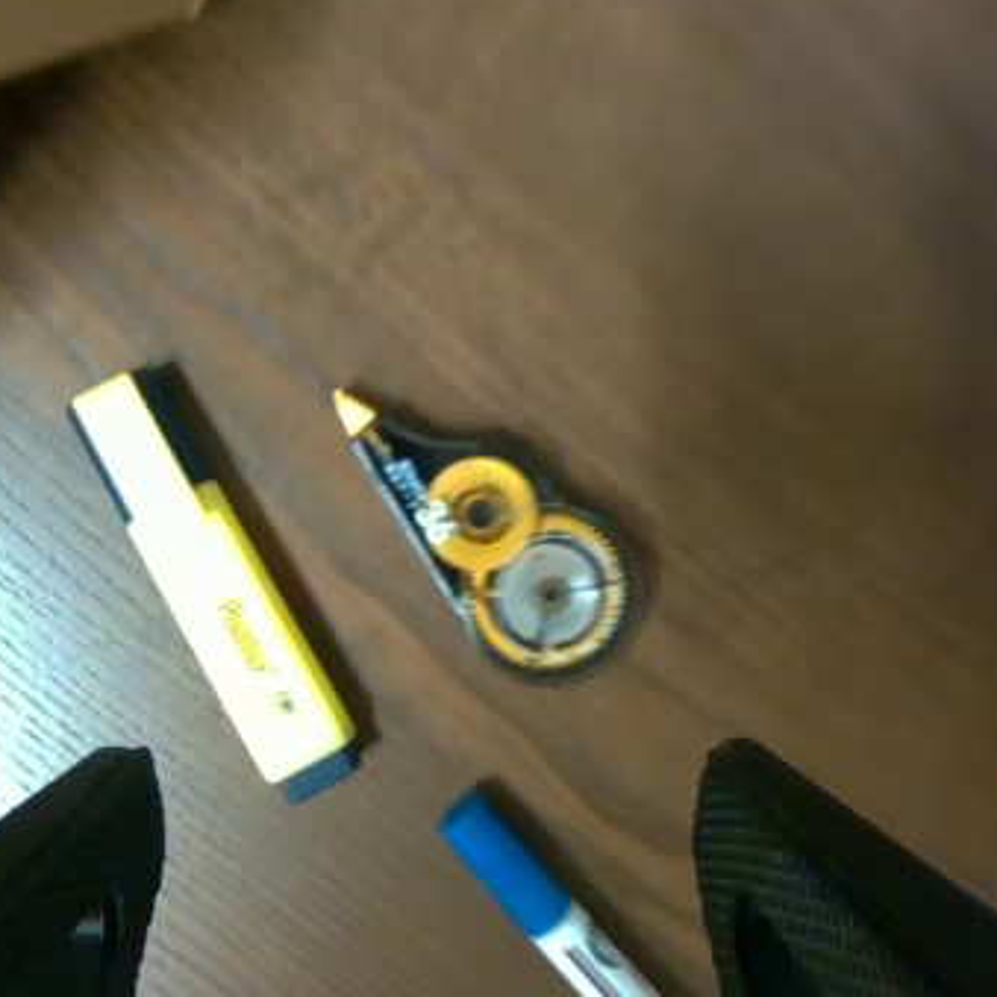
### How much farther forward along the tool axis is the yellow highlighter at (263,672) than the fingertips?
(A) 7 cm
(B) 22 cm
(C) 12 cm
C

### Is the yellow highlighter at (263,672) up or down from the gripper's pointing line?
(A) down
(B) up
A

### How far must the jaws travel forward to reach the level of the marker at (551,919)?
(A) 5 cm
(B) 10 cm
B

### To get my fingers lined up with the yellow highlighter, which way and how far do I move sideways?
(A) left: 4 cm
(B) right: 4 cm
A

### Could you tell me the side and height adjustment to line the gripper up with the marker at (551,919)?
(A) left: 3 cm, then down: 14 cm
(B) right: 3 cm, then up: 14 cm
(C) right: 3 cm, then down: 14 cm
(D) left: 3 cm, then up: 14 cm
C

